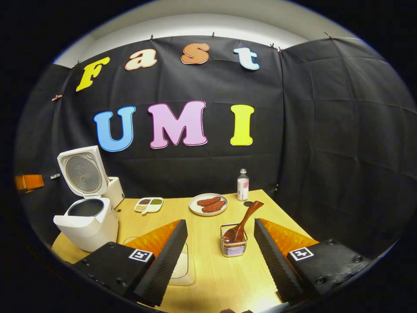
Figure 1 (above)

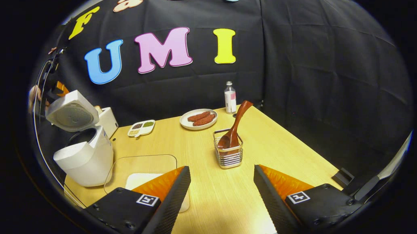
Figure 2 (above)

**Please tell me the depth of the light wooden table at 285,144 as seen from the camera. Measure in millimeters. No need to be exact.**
411 mm

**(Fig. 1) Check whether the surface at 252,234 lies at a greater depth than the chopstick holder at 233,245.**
Yes

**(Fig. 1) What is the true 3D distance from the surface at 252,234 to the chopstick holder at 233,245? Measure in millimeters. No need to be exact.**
152 mm

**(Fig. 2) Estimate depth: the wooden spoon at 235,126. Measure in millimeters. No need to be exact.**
383 mm

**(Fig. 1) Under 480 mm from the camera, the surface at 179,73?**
No

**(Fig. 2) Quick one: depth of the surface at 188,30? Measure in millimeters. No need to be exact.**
669 mm

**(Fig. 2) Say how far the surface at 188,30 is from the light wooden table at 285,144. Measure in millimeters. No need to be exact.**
912 mm

